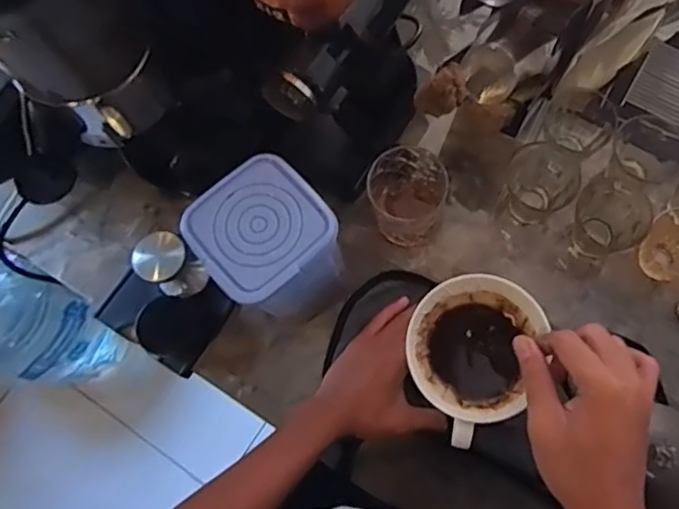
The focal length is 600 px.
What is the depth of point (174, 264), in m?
0.61
